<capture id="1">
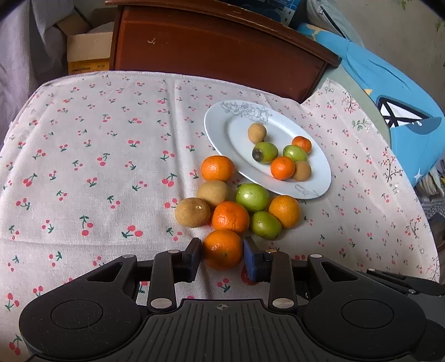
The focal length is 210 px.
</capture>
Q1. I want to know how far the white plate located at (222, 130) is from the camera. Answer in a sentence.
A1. The white plate located at (222, 130) lies at roughly 272 mm from the camera.

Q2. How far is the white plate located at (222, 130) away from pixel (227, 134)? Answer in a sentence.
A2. Taking depth into account, the white plate located at (222, 130) and pixel (227, 134) are 8 mm apart.

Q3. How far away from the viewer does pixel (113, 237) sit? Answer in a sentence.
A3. Along the camera's viewing axis, pixel (113, 237) is 146 mm out.

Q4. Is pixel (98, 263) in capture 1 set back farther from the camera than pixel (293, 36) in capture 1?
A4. No

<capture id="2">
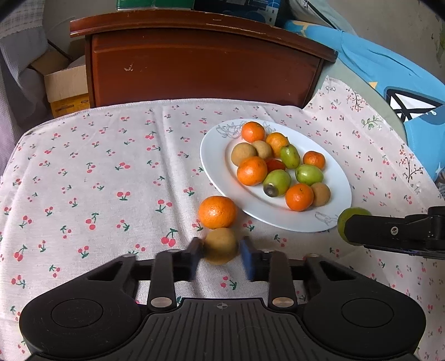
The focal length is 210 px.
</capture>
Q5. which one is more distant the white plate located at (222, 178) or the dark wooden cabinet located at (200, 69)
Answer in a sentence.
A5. In this photo, of the white plate located at (222, 178) and the dark wooden cabinet located at (200, 69), the more distant one is the dark wooden cabinet.

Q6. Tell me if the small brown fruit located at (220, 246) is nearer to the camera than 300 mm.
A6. Yes

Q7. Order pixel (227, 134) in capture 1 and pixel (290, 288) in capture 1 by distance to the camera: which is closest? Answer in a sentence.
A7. Looking at pixel (227, 134) in capture 1 and pixel (290, 288) in capture 1, the camera sits closer to pixel (290, 288) in capture 1.

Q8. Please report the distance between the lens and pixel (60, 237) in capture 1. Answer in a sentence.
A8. Pixel (60, 237) in capture 1 sits 125 mm from the camera.

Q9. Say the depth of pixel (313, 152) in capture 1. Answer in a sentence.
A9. Looking through the camera, pixel (313, 152) in capture 1 is about 317 mm away.

